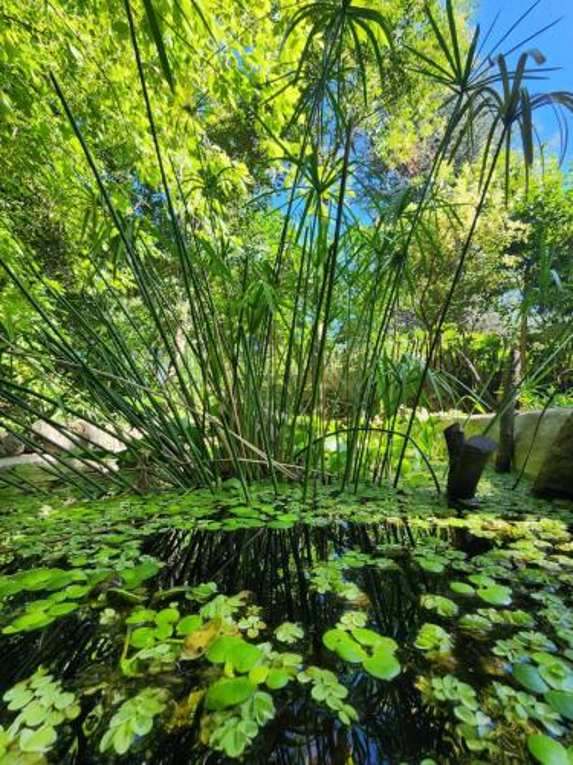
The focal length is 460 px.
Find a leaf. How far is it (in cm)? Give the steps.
Position in the image: (234, 652)
Endpoints: (210, 647), (260, 658)
Span in the image = sqrt((260 - 210)^2 + (658 - 647)^2) = 51 px
Physical span: about 4.5 cm
Distance = focal length * physical span / span in the image = 460 * 4.5 / 51 = 40.6 cm
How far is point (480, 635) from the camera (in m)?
0.448
